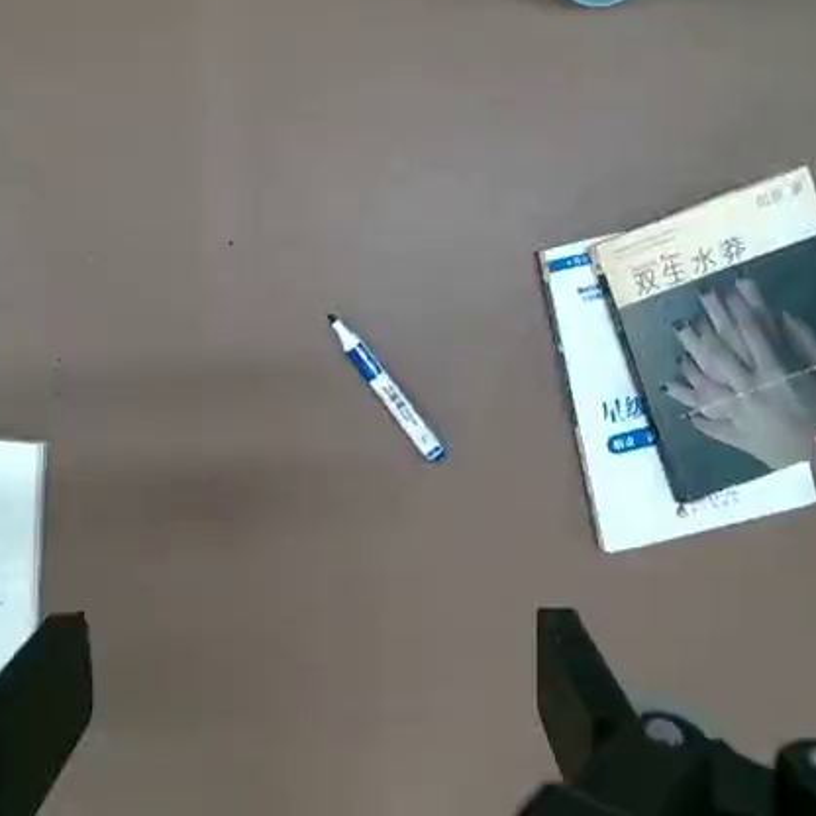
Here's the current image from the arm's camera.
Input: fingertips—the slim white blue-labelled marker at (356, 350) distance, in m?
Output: 0.410
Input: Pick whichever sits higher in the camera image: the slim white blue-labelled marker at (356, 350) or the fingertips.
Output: the slim white blue-labelled marker at (356, 350)
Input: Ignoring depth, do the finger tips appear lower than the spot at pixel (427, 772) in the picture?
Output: no
